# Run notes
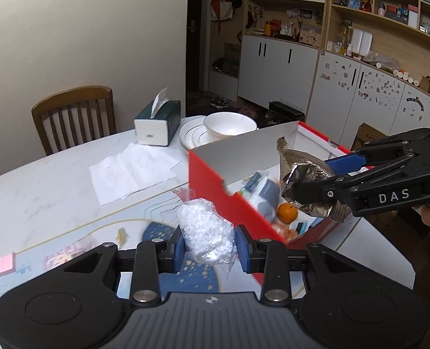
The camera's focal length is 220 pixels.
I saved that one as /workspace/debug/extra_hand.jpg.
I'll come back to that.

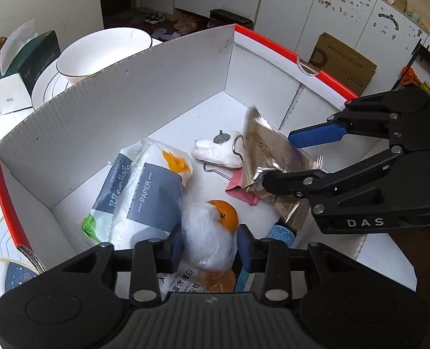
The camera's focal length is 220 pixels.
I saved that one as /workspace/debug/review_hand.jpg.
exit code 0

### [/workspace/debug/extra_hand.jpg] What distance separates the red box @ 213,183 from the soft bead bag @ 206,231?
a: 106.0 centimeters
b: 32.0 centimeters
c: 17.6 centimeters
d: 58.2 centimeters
c

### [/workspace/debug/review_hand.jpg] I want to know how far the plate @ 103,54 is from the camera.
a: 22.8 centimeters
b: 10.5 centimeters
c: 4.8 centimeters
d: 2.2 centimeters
a

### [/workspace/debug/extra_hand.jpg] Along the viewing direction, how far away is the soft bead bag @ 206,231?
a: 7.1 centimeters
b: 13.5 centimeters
b

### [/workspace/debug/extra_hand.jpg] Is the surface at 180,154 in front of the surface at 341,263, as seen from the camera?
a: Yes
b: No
b

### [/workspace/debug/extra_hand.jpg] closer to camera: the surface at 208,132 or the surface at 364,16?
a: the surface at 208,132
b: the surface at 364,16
a

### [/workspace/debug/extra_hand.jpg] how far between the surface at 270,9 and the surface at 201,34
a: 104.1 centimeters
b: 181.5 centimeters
a

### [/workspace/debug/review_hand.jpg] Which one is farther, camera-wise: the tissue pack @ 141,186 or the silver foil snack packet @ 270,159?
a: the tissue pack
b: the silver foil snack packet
b

